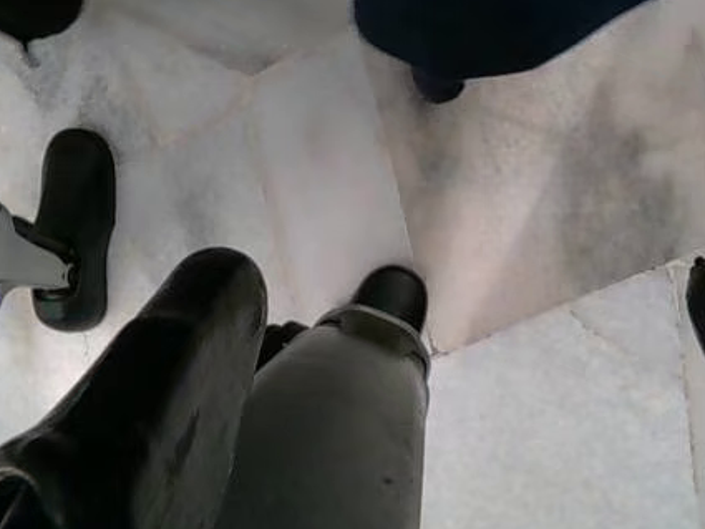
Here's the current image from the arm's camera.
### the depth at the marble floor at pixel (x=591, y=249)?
605 mm

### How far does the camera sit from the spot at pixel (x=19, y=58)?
637 mm

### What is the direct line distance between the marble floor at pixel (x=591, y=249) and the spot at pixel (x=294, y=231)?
274 mm

